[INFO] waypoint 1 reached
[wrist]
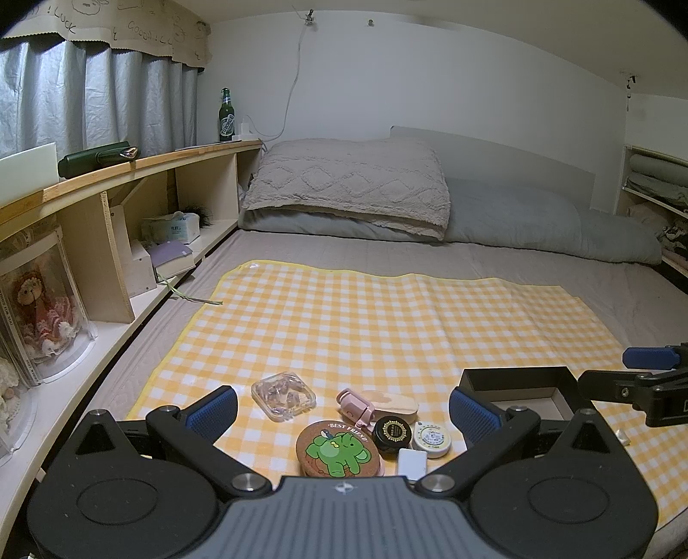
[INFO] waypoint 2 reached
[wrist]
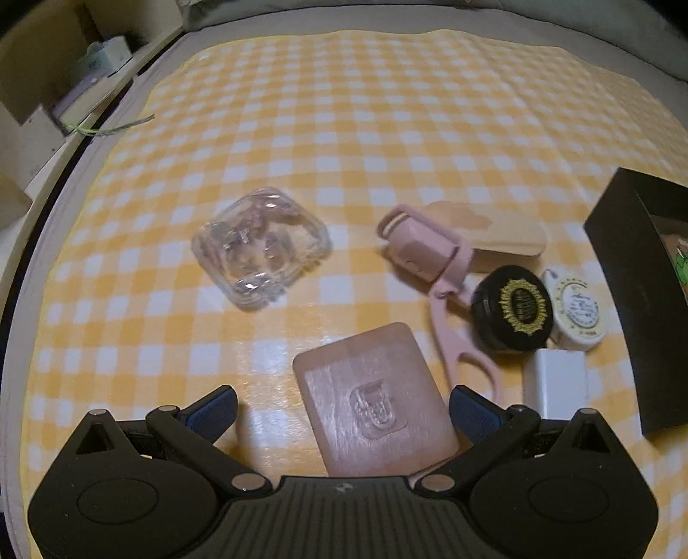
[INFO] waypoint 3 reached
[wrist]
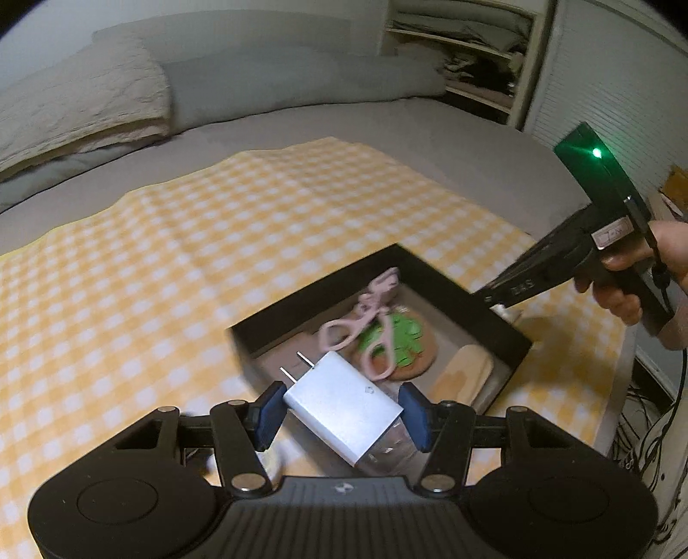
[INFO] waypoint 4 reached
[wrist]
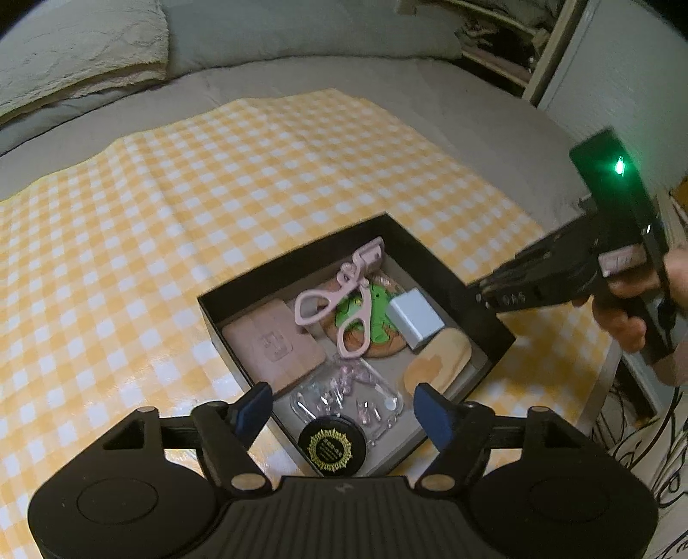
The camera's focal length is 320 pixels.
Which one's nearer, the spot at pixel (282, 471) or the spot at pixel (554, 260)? the spot at pixel (554, 260)
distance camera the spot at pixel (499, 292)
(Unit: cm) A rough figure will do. 18 cm
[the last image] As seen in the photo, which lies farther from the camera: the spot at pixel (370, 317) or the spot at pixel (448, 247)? the spot at pixel (448, 247)
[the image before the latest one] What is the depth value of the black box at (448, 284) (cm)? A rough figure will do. 30 cm
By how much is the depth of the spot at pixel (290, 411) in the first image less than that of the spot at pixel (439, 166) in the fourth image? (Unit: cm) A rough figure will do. 10 cm
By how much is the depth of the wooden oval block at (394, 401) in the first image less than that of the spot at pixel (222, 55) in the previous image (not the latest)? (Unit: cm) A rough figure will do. 35 cm
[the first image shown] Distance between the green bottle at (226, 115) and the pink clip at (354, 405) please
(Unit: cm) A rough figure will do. 132 cm
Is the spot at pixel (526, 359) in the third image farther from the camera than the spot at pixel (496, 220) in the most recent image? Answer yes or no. no
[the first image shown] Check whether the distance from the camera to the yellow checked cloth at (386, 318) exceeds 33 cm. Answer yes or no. yes
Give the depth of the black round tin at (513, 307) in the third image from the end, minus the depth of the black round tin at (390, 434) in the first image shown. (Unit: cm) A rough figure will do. -22 cm
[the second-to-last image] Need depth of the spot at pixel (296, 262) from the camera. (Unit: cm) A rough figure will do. 39 cm
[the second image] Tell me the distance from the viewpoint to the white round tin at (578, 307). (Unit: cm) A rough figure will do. 16 cm
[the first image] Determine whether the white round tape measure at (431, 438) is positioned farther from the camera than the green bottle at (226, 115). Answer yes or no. no
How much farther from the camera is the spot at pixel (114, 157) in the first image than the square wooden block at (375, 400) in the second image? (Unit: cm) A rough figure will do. 30 cm
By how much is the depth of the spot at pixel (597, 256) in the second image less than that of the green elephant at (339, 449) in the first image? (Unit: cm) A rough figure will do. 15 cm
